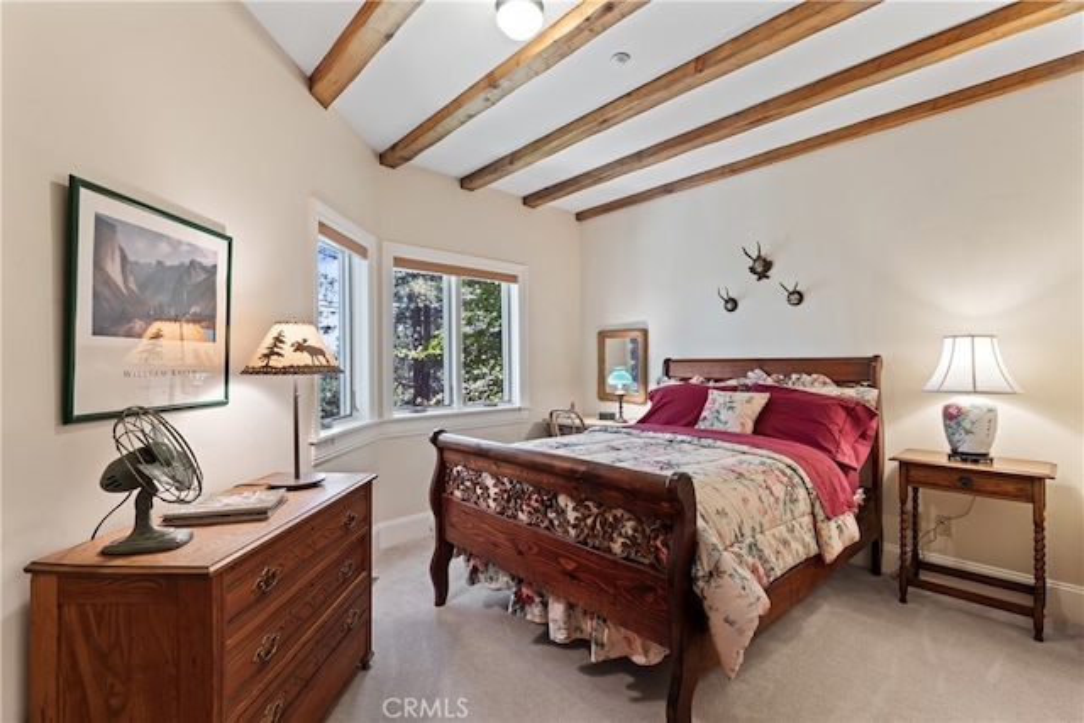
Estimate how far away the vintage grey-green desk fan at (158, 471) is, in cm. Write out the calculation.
Opposite edges: (144, 407), (144, 555)
Physical size: about 39.5 cm
Size in pixels = 555 - 407 = 148 px
Focal length: about 500 px
Depth = focal length * physical size / size in pixels = 500 * 39.5 / 148 = 133.4 cm
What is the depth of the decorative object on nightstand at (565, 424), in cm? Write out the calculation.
Opposite edges: (547, 425), (586, 425)
Physical size: about 36.1 cm
Size in pixels = 586 - 547 = 39 px
Depth = focal length * physical size / size in pixels = 500 * 36.1 / 39 = 462.8 cm
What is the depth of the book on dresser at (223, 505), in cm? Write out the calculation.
Opposite edges: (166, 512), (283, 504)
Physical size: about 36.2 cm
Size in pixels = sqrt((283 - 166)^2 + (512 - 504)^2) = 117 px
Depth = focal length * physical size / size in pixels = 500 * 36.2 / 117 = 154.7 cm
